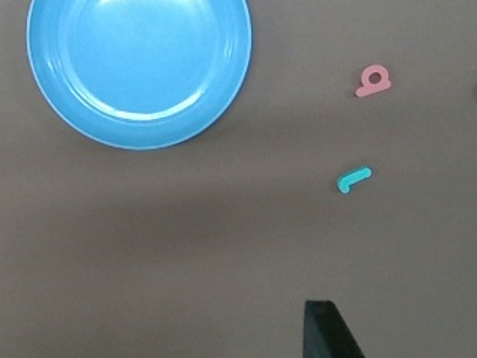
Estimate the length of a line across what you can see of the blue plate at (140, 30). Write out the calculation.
True size ≈ 19.6 cm
Edges: (27, 36), (250, 36)
Apparent size = 250 - 27 = 223 px
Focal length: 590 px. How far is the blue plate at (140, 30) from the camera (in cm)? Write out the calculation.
Distance = focal length × true size / apparent size = 590 × 19.6 / 223 = 51.9 cm
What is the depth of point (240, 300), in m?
0.570
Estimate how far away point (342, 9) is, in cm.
52.5
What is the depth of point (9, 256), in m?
0.571
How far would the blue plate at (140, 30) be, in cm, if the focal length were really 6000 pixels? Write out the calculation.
Distance = focal length × true size / apparent size = 6000 × 19.6 / 223 = 527.4 cm
